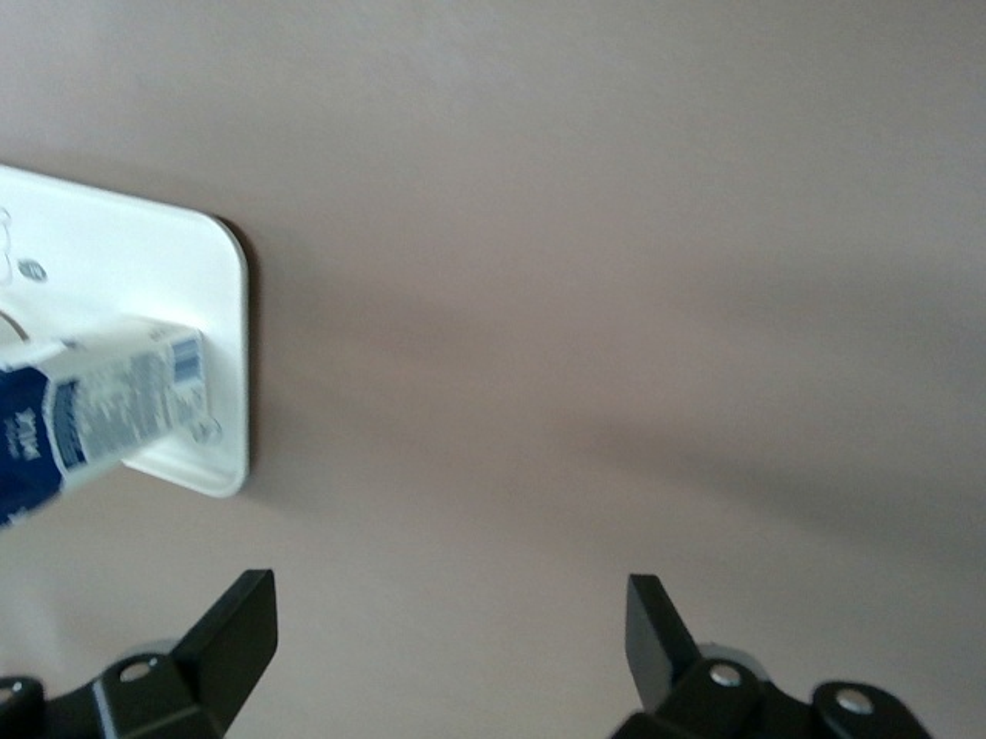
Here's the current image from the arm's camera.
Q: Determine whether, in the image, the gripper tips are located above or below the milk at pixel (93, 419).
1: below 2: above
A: 1
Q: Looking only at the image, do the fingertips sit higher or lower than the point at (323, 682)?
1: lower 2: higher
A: 2
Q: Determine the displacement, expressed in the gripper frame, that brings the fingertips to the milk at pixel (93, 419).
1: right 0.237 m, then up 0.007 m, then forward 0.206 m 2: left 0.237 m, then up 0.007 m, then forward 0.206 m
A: 2
